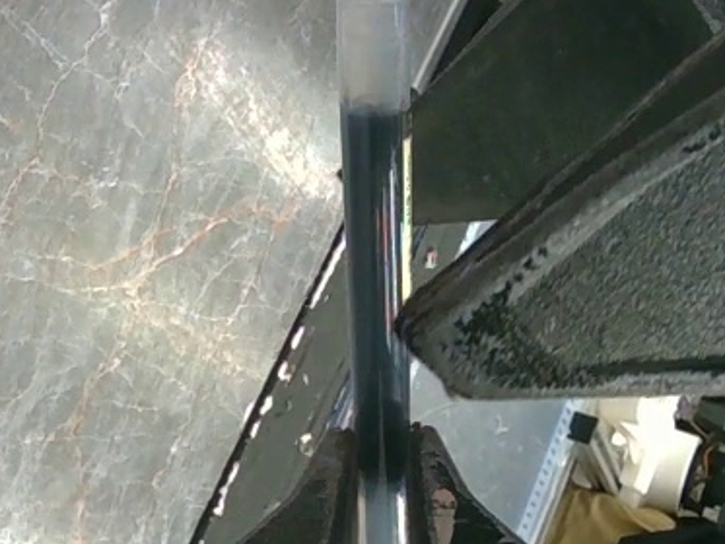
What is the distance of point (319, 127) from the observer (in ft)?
1.193

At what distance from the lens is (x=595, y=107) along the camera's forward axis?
153mm

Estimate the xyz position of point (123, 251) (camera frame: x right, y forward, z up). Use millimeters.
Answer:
(-80, 285, 7)

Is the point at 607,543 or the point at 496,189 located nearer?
the point at 496,189

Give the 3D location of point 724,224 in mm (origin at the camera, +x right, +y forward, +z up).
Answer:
(38, 88, 5)

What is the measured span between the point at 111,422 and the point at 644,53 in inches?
8.73

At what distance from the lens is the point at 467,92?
0.150m

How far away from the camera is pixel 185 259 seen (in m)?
0.312

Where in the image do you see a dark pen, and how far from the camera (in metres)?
(376,245), 0.120 metres

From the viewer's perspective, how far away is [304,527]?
0.300ft

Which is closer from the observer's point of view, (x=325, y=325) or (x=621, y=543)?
(x=325, y=325)

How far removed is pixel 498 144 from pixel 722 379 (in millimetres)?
71

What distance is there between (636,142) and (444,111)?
0.224 feet

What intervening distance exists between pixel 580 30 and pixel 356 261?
0.062 m

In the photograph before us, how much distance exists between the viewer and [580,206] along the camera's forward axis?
0.285ft

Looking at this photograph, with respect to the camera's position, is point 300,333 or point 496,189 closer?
point 496,189

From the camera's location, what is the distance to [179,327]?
12.47 inches

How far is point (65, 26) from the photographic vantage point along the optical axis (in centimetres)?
24.8
